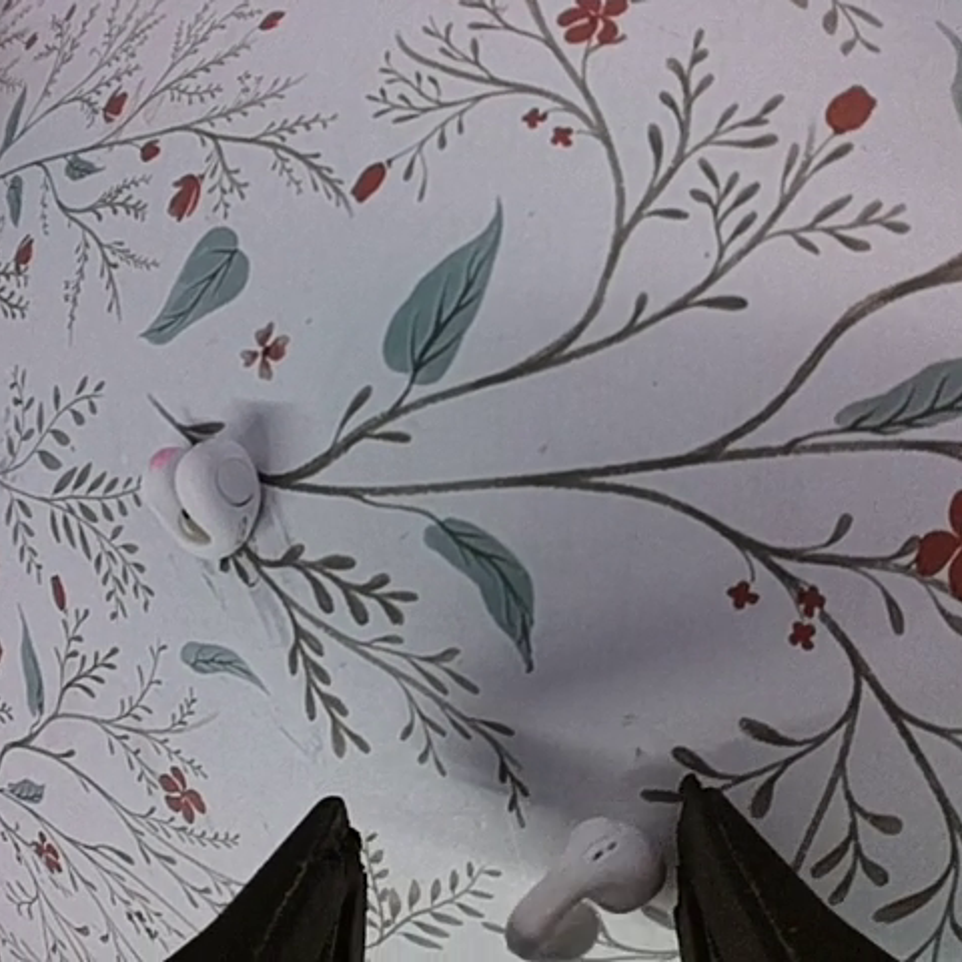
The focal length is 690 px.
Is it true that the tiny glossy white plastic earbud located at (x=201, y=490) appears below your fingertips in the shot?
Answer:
no
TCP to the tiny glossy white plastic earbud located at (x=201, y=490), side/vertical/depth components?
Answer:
5.5 cm to the left, 3.8 cm up, 3.8 cm forward
